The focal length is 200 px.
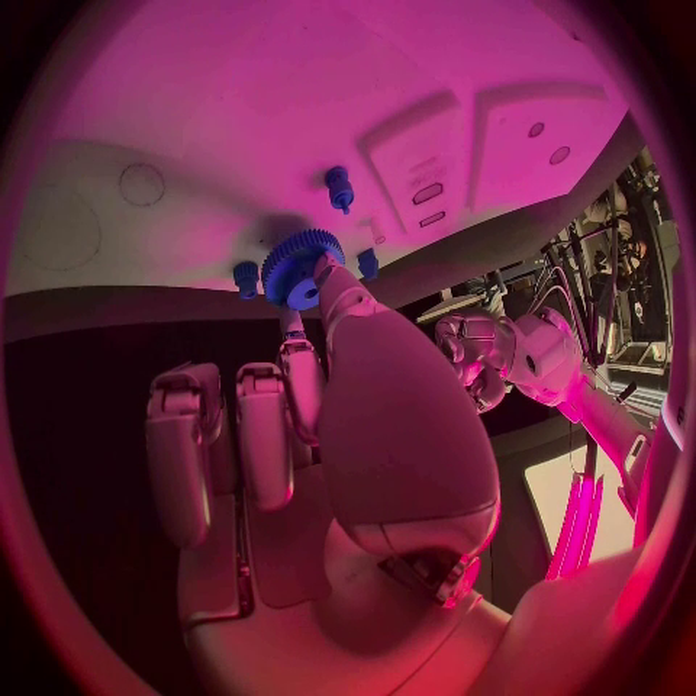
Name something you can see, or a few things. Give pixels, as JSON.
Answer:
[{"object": "blue gear", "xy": [302, 264]}]

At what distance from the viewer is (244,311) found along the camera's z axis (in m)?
0.253

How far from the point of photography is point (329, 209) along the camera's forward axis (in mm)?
121

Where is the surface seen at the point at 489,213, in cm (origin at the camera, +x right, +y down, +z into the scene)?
(15.9, -11.6, 15.7)

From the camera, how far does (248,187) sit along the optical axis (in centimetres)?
8.2

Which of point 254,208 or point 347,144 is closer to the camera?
point 347,144

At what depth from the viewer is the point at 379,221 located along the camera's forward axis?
0.473 feet

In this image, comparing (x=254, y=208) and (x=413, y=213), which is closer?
(x=254, y=208)

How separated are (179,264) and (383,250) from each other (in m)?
0.192

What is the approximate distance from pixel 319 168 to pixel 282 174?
0.020m

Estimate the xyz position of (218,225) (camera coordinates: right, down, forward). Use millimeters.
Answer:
(-75, -60, 96)

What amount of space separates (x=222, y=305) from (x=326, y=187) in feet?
0.575

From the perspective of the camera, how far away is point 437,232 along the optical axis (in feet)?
0.584

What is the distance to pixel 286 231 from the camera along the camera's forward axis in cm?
12.8

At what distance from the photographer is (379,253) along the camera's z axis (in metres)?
0.205

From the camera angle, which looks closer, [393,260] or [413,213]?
[413,213]

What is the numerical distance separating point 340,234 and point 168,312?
0.198m

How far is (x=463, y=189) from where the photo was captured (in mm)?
115
